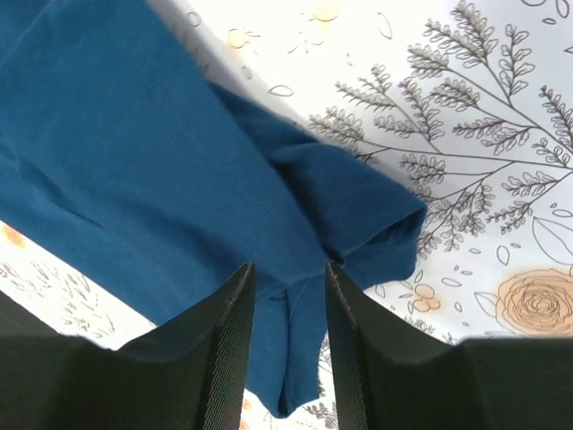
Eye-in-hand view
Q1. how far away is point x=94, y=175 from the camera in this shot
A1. 214 mm

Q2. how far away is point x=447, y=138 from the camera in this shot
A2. 153 mm

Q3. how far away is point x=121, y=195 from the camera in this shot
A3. 215 mm

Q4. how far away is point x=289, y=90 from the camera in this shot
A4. 171 mm

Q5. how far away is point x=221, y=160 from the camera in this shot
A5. 174 mm

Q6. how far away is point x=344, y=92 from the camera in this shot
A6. 161 mm

